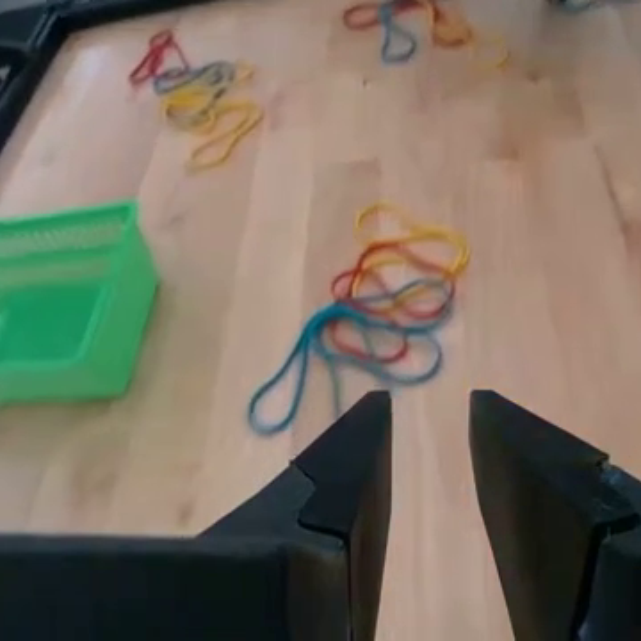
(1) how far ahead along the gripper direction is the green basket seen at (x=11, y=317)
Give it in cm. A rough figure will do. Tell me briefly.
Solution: The green basket seen at (x=11, y=317): 27cm.
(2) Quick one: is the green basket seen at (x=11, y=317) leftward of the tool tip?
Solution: yep
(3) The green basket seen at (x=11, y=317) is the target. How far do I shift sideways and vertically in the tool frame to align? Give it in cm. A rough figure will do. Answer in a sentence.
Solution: It's 26cm to the left and 7cm down in the gripper's frame.
